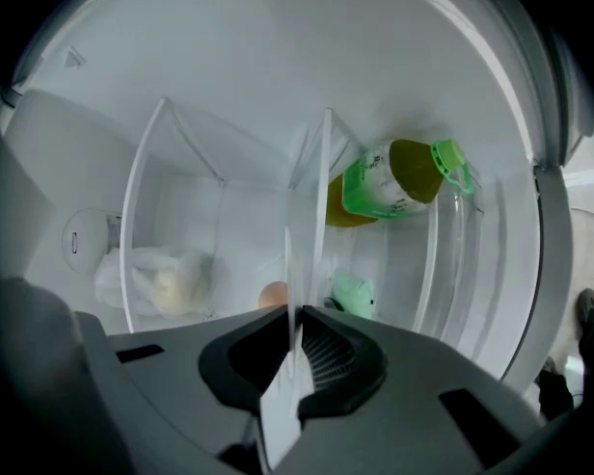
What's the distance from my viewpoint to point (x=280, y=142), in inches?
It's roughly 8.1 in from the lens.
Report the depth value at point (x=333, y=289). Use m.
About 0.389 m from the camera.
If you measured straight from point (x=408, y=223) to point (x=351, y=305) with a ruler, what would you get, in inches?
Somewhere around 11.5 in.
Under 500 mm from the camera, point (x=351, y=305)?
Yes.
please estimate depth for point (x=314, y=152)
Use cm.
The camera is 22.1 cm from point (x=314, y=152).
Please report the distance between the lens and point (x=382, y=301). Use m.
It's 0.420 m away.
